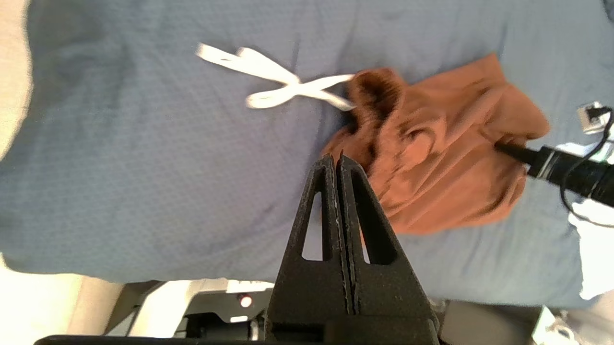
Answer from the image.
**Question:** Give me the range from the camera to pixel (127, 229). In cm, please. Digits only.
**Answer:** 28.4

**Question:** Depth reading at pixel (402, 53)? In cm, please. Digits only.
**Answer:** 41.5

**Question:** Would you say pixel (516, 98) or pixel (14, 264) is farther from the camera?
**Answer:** pixel (516, 98)

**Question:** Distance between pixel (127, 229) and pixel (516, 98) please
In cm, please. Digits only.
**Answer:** 52.5

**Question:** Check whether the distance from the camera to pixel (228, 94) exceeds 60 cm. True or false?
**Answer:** False

